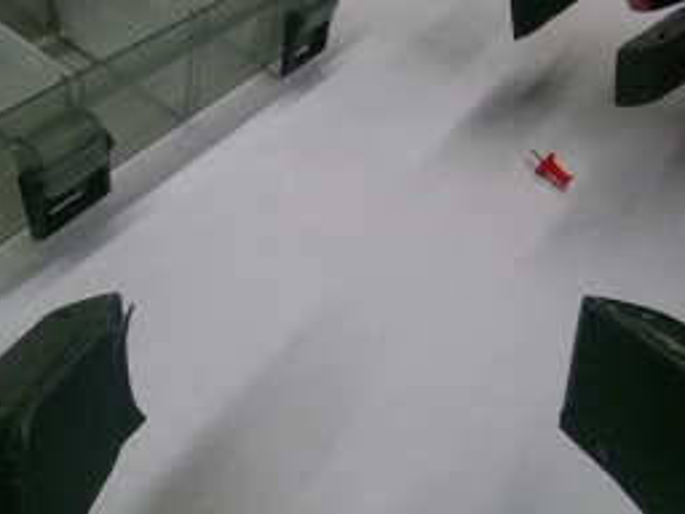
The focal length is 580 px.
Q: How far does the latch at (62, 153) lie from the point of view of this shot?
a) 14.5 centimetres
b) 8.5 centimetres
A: a) 14.5 centimetres
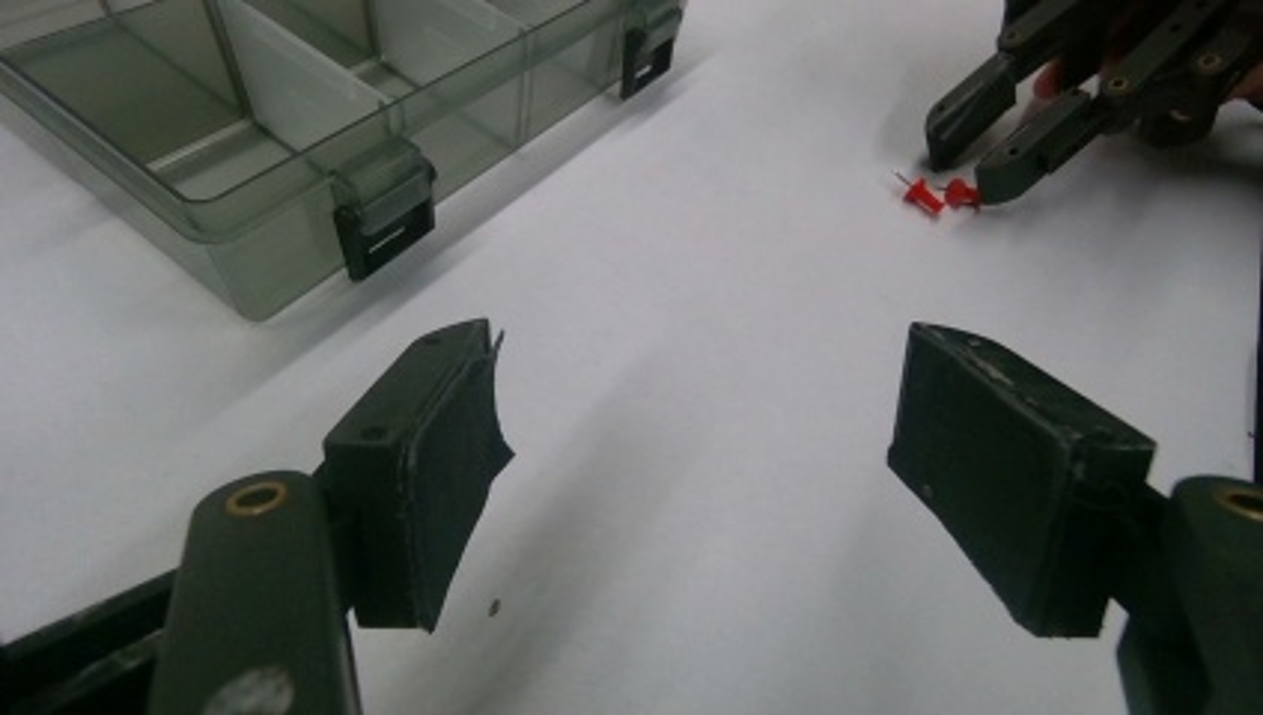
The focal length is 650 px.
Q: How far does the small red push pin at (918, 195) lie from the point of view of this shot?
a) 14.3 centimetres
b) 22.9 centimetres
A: b) 22.9 centimetres
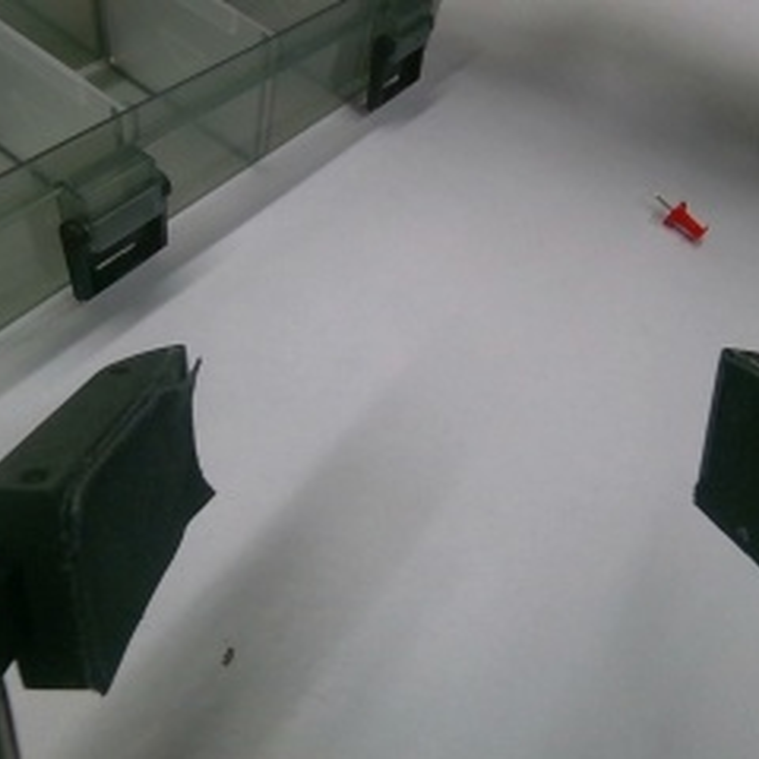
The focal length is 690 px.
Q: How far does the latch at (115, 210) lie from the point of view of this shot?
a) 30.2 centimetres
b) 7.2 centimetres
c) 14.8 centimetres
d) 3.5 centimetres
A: c) 14.8 centimetres
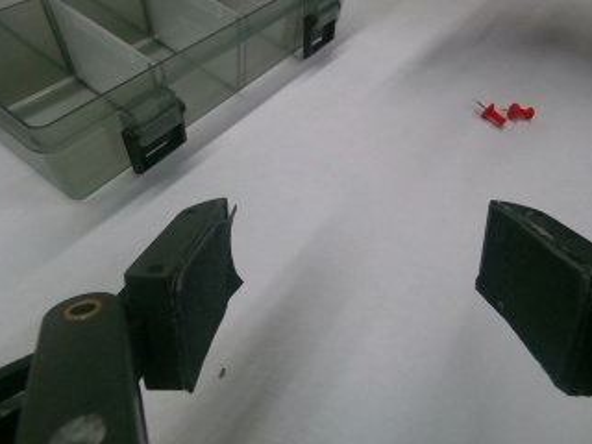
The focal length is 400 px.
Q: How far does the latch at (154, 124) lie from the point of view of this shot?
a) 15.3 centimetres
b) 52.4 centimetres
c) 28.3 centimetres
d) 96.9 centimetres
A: a) 15.3 centimetres
